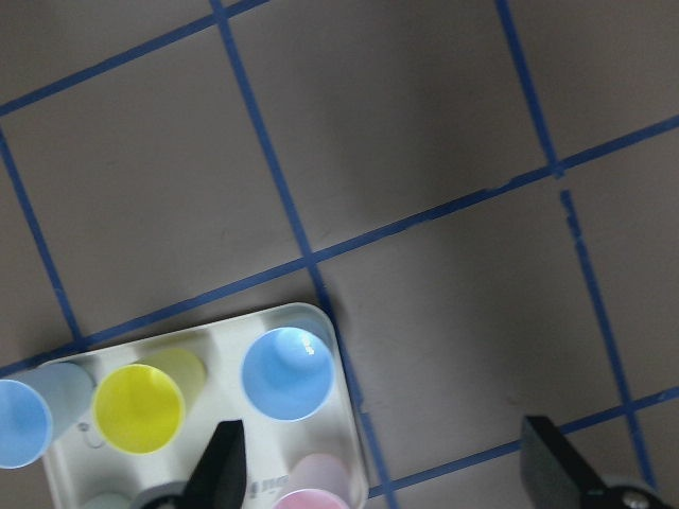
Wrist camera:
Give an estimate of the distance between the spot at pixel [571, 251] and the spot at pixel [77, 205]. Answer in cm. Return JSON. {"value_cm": 47.1}
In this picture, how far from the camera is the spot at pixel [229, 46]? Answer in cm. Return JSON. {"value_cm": 45.4}
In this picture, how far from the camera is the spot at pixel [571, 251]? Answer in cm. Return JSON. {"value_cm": 45.7}
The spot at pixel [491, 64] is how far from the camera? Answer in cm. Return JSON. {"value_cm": 44.4}
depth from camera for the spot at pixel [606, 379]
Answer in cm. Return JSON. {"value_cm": 46.7}
